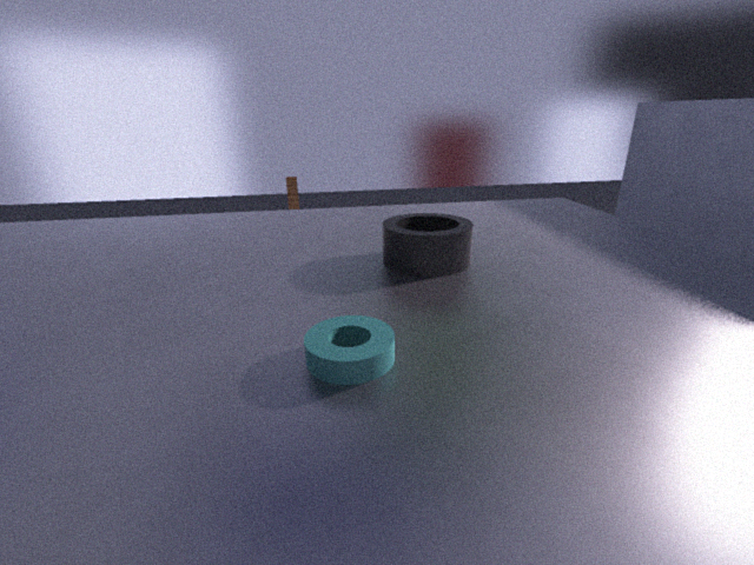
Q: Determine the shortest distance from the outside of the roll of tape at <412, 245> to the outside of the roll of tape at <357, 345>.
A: approximately 14.3cm
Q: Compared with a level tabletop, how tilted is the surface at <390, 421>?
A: approximately 0 deg
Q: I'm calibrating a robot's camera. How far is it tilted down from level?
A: approximately 23 deg
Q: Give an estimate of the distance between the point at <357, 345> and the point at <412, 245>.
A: approximately 16.4cm
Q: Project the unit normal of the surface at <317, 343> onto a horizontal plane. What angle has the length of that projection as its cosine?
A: approximately 90 deg
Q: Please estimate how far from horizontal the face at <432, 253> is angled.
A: approximately 90 deg
